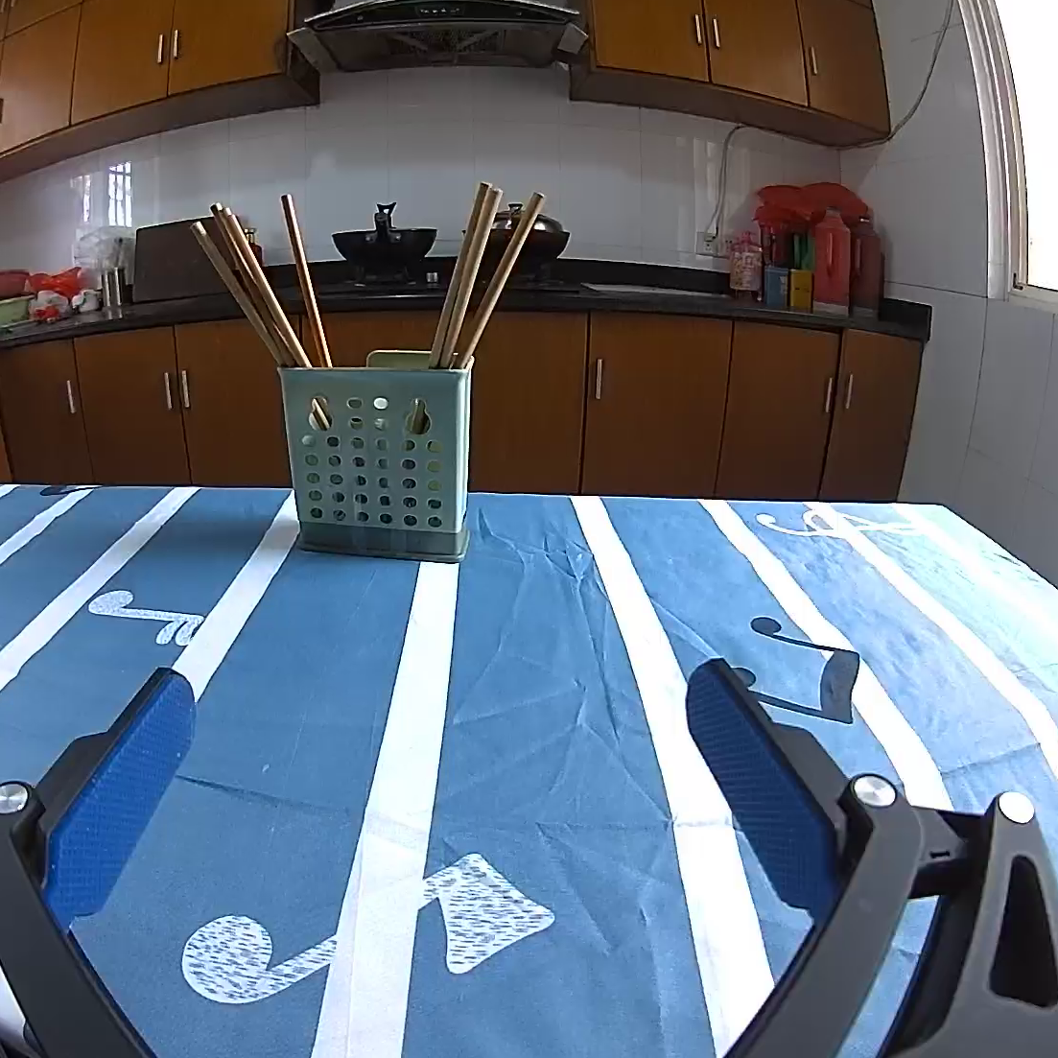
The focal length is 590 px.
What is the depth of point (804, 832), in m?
0.062
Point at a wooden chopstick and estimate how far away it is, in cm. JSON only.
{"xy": [530, 211], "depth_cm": 31.7}
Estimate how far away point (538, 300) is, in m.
1.410
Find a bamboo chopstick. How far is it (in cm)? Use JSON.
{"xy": [472, 254], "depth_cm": 31.8}
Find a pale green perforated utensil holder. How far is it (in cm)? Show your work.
Location: (382, 480)
Edges: (290, 456), (467, 456)
Apparent size = 467 − 290 = 177 px
True size ≈ 12.7 cm
Depth = focal length × true size / apparent size = 590 × 12.7 / 177 = 42.3 cm
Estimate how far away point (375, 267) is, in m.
1.606
